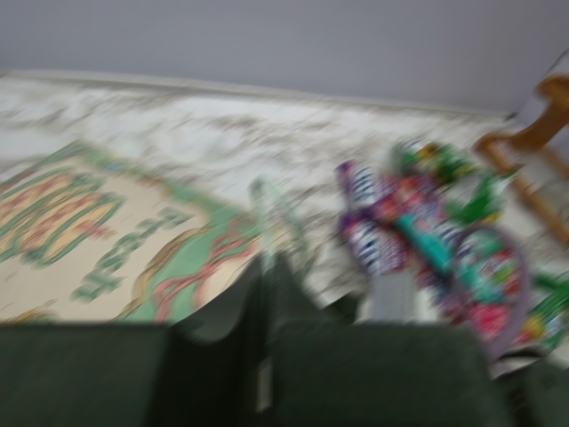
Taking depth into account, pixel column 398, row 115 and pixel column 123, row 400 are 31 inches apart.
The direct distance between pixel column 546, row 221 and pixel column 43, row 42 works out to 35 inches.
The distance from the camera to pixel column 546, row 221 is 23 inches.
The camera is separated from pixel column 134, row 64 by 24 inches.
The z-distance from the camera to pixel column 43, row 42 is 21 inches.
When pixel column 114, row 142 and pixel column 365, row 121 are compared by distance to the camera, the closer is pixel column 114, row 142.
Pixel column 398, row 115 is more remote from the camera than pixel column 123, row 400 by 28 inches.
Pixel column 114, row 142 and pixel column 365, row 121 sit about 18 inches from each other.
